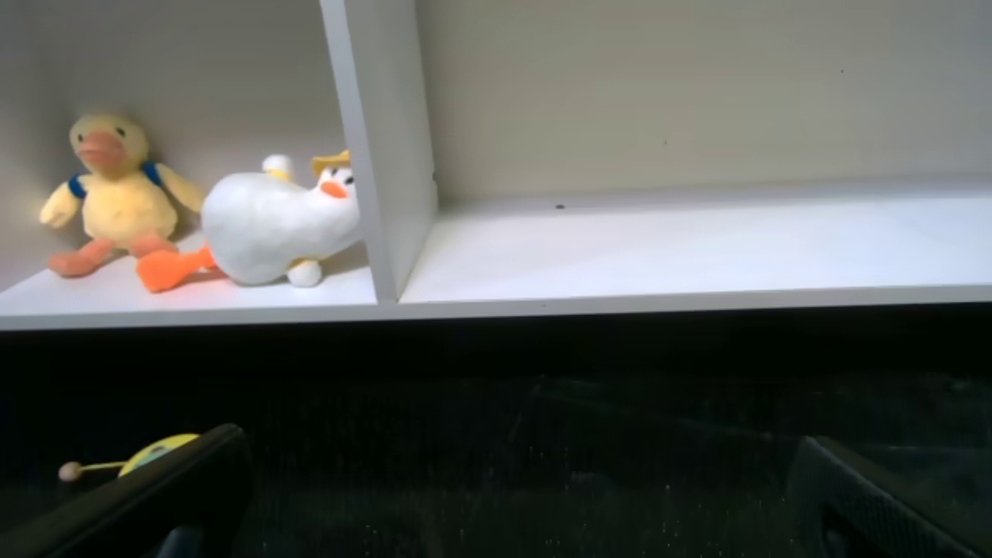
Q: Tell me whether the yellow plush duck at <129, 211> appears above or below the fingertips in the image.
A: Above
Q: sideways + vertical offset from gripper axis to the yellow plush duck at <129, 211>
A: Left: 30.2cm / down: 6.9cm
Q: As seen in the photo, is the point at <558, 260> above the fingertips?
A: Yes
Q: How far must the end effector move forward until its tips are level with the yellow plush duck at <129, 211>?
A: About 30.9cm
